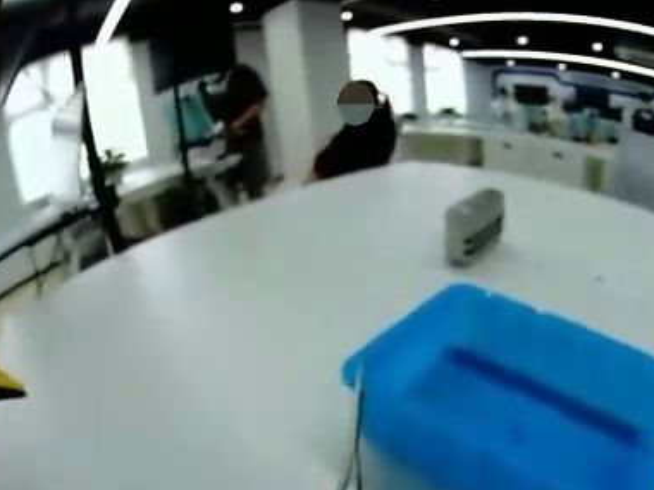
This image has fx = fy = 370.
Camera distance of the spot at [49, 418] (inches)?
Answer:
Its depth is about 8.8 in.
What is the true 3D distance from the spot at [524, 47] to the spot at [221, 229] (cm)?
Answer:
Around 618.1 cm.
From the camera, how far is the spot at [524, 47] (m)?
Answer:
4.687 m, roughly.
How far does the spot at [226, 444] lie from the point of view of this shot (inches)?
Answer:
Its depth is about 7.7 in.
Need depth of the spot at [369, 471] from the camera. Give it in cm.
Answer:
Its depth is about 16.7 cm.
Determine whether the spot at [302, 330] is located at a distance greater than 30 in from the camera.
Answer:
No.
